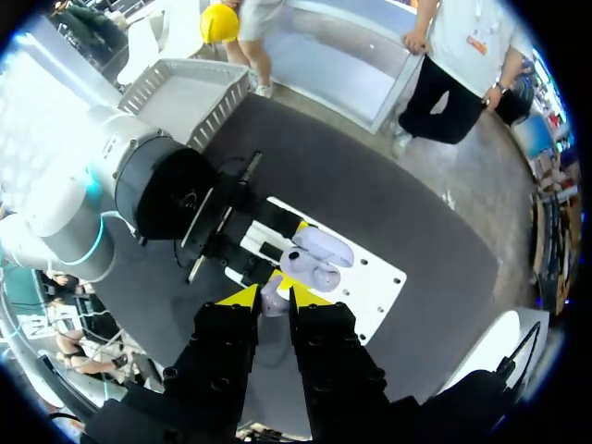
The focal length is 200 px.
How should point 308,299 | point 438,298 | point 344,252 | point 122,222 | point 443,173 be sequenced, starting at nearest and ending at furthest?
point 308,299, point 344,252, point 438,298, point 122,222, point 443,173

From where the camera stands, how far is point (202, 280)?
324 mm

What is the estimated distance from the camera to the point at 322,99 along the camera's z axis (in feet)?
3.77

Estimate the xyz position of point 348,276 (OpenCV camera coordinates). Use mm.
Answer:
(107, 100, 309)

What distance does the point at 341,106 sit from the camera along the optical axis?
43.89 inches

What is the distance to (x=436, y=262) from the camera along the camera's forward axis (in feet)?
1.01

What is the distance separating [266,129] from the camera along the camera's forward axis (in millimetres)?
356

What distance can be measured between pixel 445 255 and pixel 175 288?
1.830ft

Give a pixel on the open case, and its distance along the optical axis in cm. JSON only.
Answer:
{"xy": [314, 258], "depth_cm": 14.3}

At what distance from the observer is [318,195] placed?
33.5cm

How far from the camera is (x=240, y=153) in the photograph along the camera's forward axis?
35.2cm

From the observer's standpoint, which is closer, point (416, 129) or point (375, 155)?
point (375, 155)

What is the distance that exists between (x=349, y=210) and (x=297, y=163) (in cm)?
12.5

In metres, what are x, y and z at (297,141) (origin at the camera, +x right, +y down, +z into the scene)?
(0.024, -0.143, 0.351)

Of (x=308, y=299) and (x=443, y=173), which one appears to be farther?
(x=443, y=173)

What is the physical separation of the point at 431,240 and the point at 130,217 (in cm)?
45.1

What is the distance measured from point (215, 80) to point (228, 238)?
42.6 cm

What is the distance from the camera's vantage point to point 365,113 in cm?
103.8
